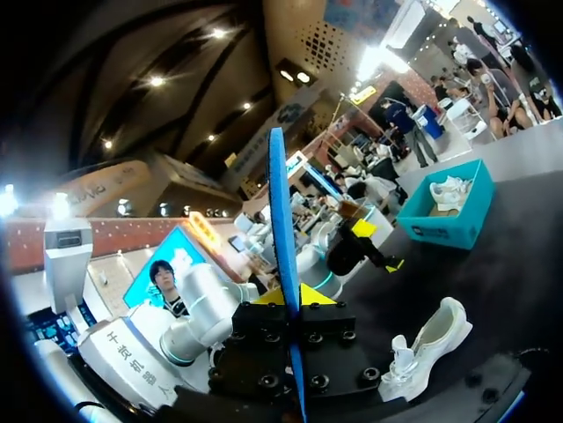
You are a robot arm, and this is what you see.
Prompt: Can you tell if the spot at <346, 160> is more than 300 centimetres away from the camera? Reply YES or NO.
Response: YES

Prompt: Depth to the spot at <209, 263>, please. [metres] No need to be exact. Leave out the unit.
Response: 1.39

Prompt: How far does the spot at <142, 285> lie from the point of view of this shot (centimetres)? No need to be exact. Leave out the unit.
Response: 117

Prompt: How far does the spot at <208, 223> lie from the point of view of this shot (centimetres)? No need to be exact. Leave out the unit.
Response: 508

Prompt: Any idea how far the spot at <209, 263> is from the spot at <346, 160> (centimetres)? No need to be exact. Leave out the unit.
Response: 602

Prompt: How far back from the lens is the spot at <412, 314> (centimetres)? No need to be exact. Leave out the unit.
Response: 42

